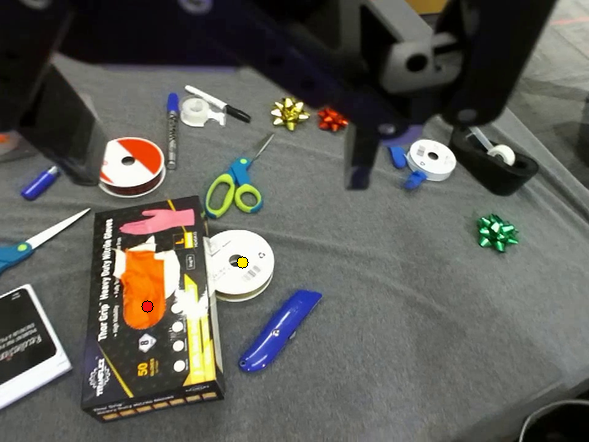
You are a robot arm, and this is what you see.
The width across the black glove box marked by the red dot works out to 138 mm.
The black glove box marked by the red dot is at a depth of 493 mm.
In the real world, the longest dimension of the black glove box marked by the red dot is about 246 mm.
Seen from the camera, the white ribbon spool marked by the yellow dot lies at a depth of 611 mm.
